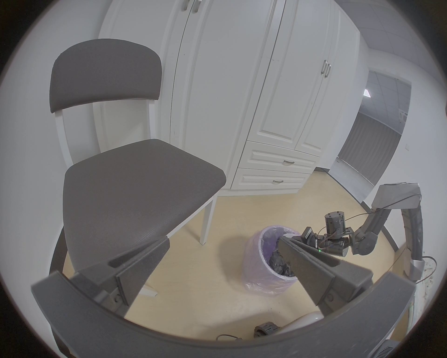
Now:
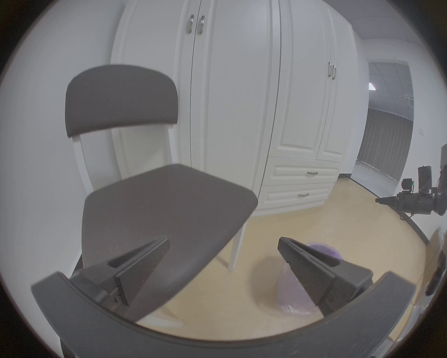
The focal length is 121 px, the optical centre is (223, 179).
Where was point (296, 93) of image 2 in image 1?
[284, 83]
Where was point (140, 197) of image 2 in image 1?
[117, 170]
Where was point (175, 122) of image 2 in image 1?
[157, 98]
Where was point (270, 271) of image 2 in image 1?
[238, 247]
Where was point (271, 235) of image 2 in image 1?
[243, 216]
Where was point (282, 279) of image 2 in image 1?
[246, 255]
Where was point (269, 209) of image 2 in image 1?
[244, 191]
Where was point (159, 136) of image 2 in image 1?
[139, 110]
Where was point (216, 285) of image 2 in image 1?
[187, 258]
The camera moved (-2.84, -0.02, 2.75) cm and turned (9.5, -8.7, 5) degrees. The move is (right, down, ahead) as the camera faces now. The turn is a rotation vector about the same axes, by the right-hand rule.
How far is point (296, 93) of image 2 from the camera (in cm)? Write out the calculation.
Same point in image 1: (284, 83)
Lens distortion: too large to triangulate
Estimated depth ≈ 48.0 cm
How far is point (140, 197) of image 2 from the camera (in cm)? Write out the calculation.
Same point in image 1: (117, 170)
Lens distortion: too large to triangulate
Estimated depth ≈ 25.2 cm
